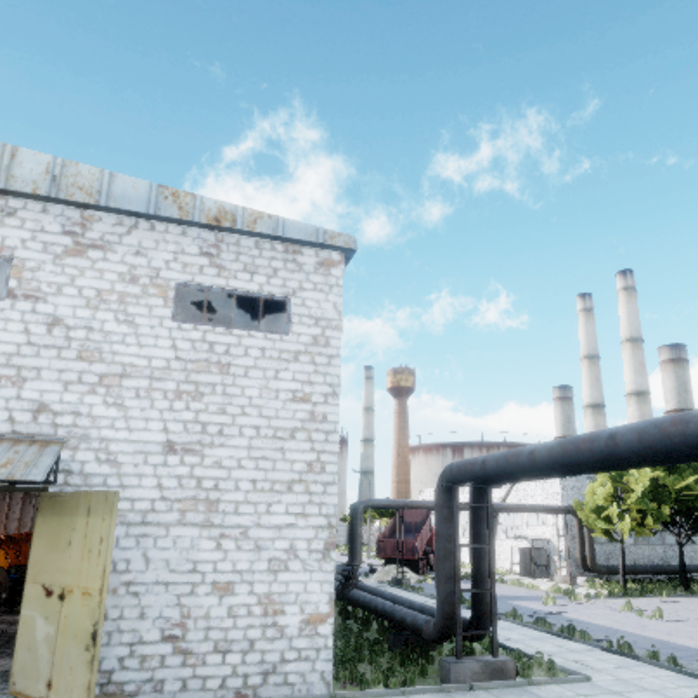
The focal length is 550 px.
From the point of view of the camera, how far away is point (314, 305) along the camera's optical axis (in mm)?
14792

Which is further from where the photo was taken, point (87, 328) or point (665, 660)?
point (665, 660)

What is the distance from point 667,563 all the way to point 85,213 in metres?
46.2

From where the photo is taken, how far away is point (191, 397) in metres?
13.2

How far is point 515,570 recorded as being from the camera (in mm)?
44747

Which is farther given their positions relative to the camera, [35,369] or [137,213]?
[137,213]

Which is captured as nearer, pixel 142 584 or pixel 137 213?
pixel 142 584

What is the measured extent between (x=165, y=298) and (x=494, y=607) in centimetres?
1125

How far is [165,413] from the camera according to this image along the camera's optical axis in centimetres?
1292

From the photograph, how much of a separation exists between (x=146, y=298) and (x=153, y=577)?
644 centimetres

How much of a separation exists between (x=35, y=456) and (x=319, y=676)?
7.78 meters

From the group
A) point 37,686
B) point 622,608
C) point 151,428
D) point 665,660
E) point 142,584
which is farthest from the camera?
point 622,608

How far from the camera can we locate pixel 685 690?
503 inches

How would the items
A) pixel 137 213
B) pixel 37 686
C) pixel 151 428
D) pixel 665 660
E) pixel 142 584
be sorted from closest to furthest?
pixel 37 686 < pixel 142 584 < pixel 151 428 < pixel 137 213 < pixel 665 660

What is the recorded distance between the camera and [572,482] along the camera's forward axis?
135ft

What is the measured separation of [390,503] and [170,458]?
23.9 meters

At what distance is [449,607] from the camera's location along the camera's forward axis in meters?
13.6

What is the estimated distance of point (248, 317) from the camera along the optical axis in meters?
19.2

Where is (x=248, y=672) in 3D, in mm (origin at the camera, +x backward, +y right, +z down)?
(-11773, -2205, 7129)

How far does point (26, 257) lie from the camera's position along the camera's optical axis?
13081 mm

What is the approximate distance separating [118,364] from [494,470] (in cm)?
890

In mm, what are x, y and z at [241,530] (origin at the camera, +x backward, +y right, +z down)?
(-12614, -2478, 4229)

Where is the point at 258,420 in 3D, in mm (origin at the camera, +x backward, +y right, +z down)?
(-13484, -2192, 1764)
